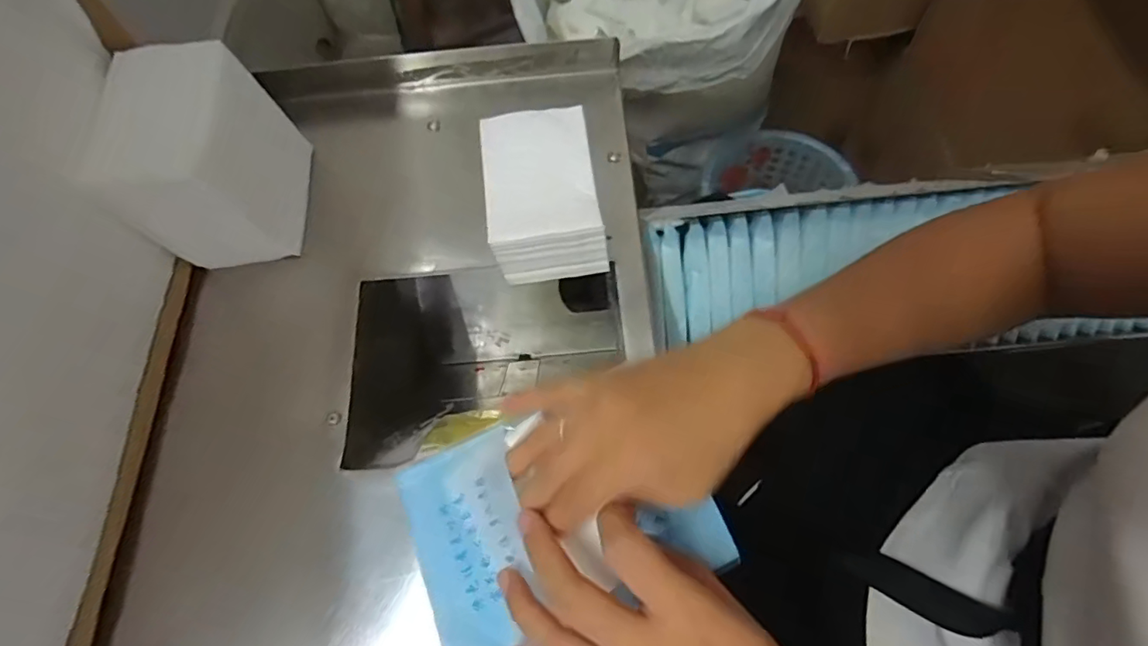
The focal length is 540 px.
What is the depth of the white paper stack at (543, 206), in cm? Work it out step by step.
Edges: (528, 110), (552, 279)
Physical size ≈ 11.2 cm
Size in pixels = sqrt((552 - 528)^2 + (279 - 110)^2) = 171 px
Distance = focal length * physical size / size in pixels = 540 * 11.2 / 171 = 35.4 cm
